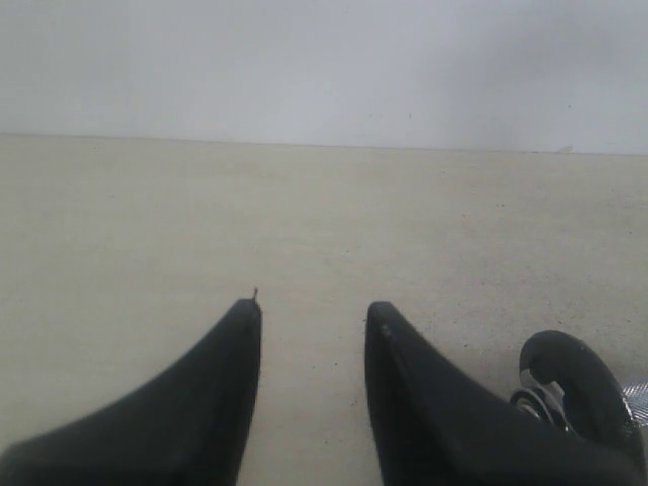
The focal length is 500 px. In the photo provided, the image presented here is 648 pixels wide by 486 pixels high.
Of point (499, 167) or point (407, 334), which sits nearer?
point (407, 334)

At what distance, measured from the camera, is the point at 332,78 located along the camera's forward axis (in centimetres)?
60.6

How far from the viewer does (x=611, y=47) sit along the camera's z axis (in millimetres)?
599

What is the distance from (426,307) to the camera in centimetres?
40.5

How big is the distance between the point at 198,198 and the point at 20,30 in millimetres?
283

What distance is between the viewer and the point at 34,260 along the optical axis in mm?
435

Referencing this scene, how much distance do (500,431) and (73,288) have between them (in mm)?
408

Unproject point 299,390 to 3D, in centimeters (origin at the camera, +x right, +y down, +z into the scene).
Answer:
(-1.5, 11.2, 33.1)

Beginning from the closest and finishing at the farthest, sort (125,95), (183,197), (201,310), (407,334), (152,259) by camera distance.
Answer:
(407,334) → (201,310) → (152,259) → (183,197) → (125,95)

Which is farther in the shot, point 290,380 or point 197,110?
point 197,110

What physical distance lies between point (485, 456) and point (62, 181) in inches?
22.94

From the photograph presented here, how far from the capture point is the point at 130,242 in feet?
1.515

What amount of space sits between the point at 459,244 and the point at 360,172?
0.168 m

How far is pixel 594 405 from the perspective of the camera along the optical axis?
235 mm

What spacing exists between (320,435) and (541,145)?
529 mm

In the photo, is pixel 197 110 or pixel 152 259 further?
pixel 197 110

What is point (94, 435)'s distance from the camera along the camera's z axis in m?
0.063

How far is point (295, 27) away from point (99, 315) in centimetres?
37.4

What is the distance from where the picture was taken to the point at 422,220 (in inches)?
20.39

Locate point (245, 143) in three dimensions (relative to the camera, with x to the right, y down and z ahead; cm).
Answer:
(-10.0, -10.2, 65.6)

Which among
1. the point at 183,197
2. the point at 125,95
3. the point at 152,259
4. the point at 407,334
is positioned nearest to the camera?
the point at 407,334

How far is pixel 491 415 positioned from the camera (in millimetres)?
71

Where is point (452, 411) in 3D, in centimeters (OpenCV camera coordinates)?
(1.9, 2.7, 7.2)
